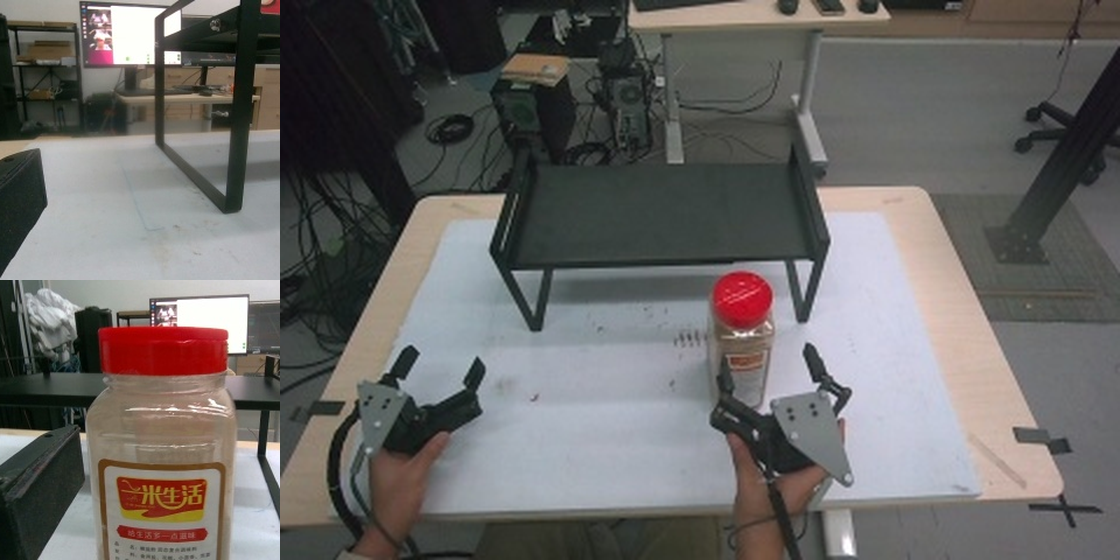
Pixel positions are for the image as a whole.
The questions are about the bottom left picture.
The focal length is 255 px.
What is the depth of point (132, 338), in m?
0.09
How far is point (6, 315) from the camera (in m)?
1.21
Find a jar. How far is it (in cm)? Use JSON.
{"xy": [161, 455], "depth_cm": 10.3}
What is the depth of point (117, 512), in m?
0.11
